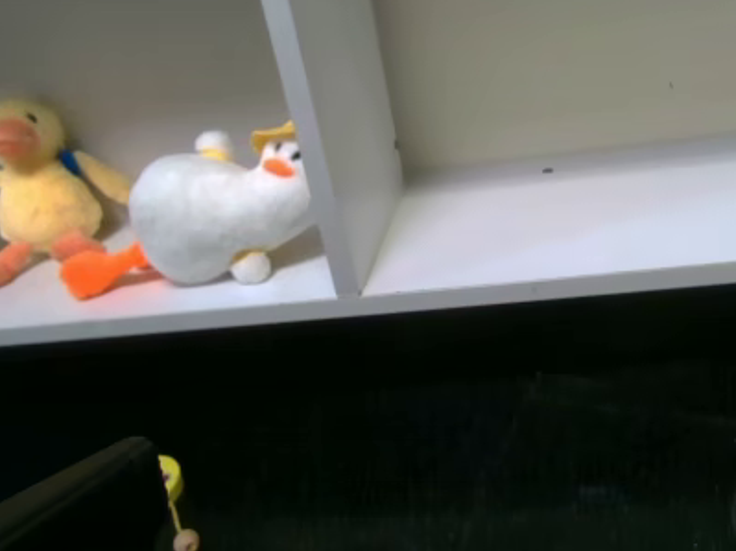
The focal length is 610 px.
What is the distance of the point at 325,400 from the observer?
399 millimetres

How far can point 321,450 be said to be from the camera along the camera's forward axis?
358 mm

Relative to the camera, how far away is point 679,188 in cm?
35.3

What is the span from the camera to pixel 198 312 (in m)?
0.345

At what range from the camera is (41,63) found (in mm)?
474

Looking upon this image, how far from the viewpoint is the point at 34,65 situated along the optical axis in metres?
0.476

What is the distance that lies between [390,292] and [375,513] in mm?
113

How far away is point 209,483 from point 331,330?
0.149 metres

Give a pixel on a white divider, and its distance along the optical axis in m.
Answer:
(325,107), 0.296 m

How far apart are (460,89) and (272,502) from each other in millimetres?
299

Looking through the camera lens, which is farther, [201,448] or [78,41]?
[78,41]

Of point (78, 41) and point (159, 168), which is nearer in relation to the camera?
point (159, 168)

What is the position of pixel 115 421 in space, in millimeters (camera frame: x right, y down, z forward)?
(-169, 99, 435)

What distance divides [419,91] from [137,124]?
0.215 meters

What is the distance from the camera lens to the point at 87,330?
1.205 ft

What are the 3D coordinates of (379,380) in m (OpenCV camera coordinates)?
(0.009, 0.069, 0.403)

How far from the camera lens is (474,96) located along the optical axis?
17.01 inches
